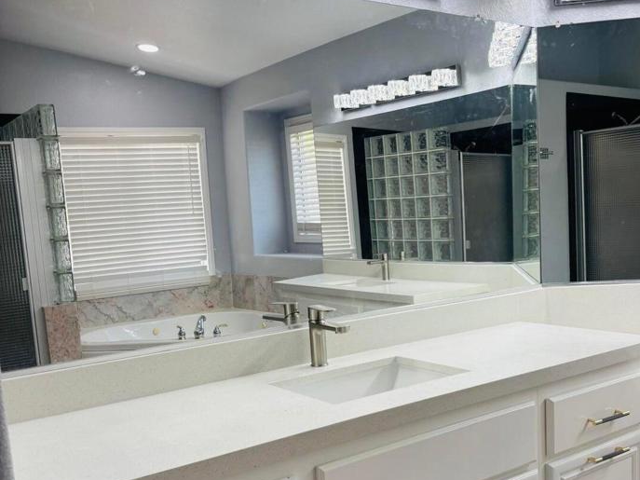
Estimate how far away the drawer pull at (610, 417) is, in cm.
200.1
